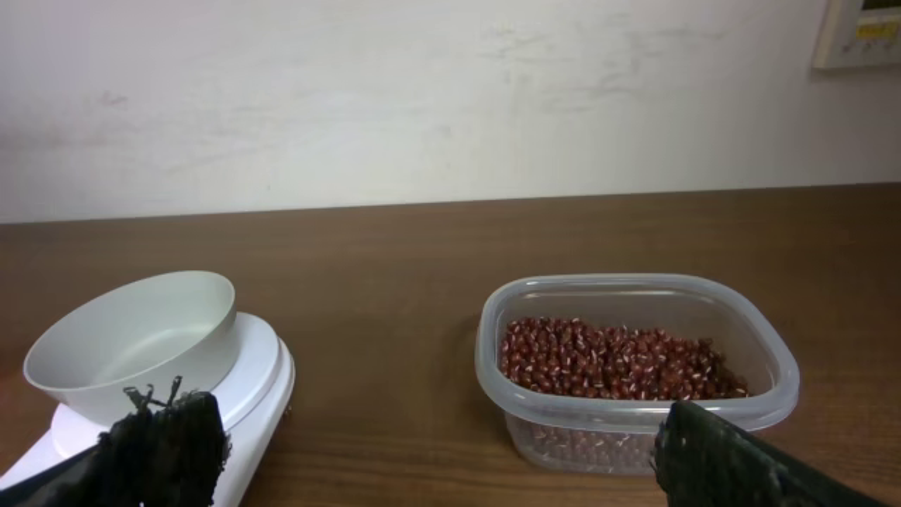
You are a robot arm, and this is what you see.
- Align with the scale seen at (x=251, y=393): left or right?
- Left.
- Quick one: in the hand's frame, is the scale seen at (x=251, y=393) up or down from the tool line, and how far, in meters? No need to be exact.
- Down 0.14 m.
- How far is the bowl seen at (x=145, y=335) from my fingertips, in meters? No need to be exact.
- Approx. 0.34 m.
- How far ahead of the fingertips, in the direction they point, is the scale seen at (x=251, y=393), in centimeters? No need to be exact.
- Approx. 16 cm.
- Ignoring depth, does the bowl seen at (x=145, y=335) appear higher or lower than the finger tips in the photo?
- Higher.
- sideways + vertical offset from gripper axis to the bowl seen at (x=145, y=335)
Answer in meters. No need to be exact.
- Left 0.23 m, then down 0.13 m.
